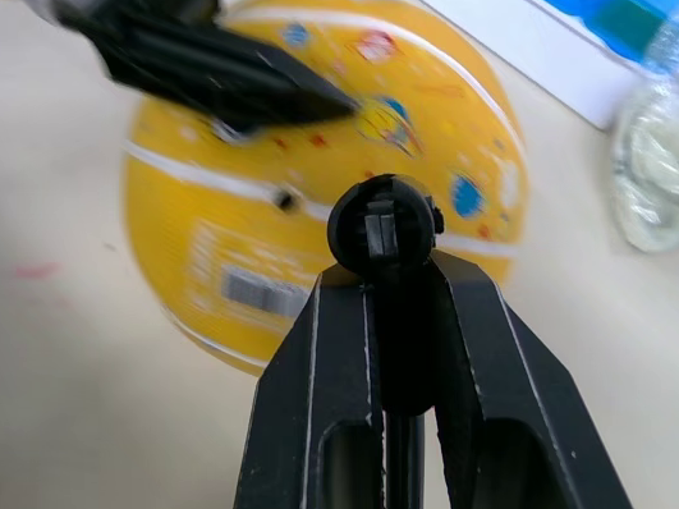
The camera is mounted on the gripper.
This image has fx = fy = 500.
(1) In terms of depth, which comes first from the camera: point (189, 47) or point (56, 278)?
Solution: point (189, 47)
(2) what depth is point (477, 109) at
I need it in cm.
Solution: 14.8 cm
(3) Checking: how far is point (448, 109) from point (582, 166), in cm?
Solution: 27.7 cm
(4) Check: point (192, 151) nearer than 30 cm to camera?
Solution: yes
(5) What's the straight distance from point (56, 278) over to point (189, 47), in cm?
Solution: 17.7 cm
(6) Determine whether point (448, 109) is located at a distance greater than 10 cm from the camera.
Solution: yes
